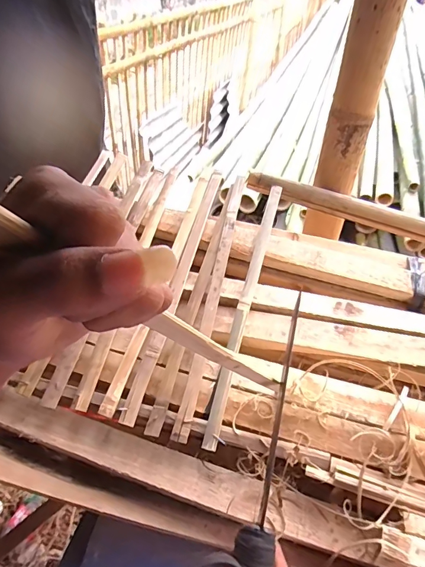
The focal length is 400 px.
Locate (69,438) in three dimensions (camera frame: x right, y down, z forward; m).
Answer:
(-0.191, 0.207, 0.541)

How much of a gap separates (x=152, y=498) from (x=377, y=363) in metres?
0.363

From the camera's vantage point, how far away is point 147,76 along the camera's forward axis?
1689 mm

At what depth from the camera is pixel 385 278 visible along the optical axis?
2.185 feet

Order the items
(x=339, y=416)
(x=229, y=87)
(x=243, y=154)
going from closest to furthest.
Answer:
(x=339, y=416), (x=243, y=154), (x=229, y=87)

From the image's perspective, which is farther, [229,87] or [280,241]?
[229,87]

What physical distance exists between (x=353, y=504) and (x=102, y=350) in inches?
14.95

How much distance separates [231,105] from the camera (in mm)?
2523

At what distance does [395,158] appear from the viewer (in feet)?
5.823

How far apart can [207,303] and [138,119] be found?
1.317 meters

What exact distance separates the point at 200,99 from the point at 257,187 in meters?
1.695

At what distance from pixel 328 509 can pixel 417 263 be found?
425 mm

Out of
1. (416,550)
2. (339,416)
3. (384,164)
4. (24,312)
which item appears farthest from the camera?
(384,164)

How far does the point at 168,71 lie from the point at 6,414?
1.724 metres

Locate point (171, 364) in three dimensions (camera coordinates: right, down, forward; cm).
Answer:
(-5.9, 11.5, 57.5)

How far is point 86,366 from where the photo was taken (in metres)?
0.577

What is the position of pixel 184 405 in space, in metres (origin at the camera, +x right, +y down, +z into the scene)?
(-0.038, 0.163, 0.540)

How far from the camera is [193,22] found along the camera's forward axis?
6.342 ft

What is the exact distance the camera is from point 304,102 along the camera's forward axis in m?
2.415

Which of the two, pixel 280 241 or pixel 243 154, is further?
pixel 243 154

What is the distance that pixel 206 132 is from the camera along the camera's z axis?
2.426 m

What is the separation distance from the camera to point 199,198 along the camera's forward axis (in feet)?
2.515

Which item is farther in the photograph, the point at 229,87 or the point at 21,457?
the point at 229,87
